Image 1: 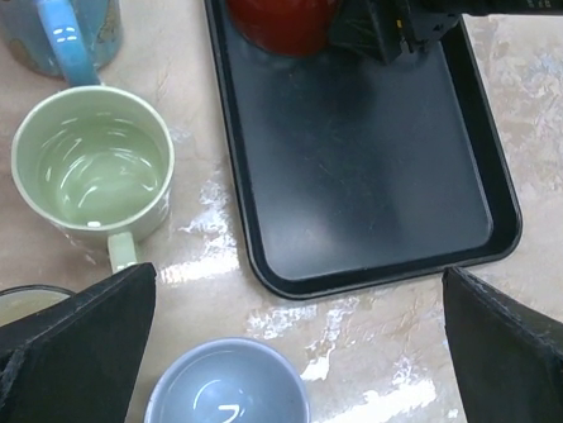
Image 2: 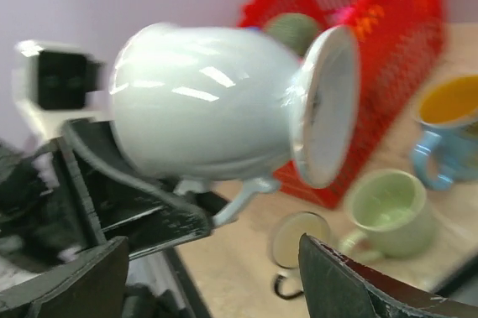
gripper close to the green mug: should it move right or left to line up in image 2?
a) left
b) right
b
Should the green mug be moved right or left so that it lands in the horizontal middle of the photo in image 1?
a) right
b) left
a
